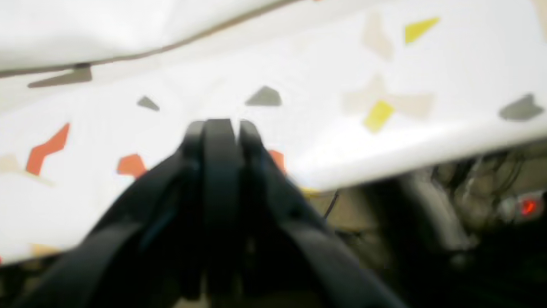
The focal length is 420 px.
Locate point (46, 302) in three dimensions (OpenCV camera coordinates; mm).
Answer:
(-34, 22, 58)

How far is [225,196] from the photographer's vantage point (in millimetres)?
96

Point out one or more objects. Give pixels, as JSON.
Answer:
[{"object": "tablecloth", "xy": [488, 52]}]

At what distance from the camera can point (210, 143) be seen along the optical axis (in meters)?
0.105

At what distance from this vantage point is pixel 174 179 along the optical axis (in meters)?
0.090

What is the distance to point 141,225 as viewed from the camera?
77 millimetres

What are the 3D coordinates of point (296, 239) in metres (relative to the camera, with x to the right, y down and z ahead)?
(0.004, 0.016, 0.078)

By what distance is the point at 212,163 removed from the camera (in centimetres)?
9.7

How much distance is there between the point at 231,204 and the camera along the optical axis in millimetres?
96

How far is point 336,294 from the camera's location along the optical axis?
0.066 meters

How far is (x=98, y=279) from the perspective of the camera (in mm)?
63
